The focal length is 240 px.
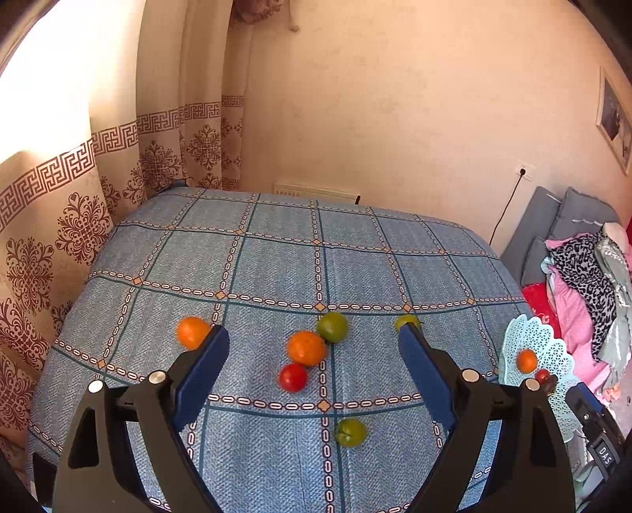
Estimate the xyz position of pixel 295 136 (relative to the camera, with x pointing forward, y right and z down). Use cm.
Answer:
(99.2, -8.2, -55.7)

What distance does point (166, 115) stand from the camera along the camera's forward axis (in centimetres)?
40.8

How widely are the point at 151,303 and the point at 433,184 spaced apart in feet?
4.122

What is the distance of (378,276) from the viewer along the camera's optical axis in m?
0.367

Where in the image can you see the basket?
(545, 355)

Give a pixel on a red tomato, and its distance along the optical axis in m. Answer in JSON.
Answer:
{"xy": [293, 377], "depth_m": 0.215}

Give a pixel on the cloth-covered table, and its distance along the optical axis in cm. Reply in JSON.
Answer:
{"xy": [277, 261], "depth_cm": 35.5}

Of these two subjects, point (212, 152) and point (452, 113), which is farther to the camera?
point (452, 113)

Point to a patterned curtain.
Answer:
(79,190)

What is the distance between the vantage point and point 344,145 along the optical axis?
1.010m

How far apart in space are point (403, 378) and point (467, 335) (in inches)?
5.35

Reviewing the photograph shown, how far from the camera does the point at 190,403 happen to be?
66 mm

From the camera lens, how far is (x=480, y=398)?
0.055 meters

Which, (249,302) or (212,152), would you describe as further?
(212,152)

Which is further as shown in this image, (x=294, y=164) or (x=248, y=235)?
(x=294, y=164)

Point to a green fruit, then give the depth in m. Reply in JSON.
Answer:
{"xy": [333, 326], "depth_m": 0.261}

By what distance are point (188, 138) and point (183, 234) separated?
431 millimetres

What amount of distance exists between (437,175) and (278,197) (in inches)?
37.01

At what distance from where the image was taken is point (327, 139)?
0.998 metres

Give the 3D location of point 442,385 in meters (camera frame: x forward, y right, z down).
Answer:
(0.066, 0.044, 0.043)

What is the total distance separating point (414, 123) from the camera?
912 millimetres

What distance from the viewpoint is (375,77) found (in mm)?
794
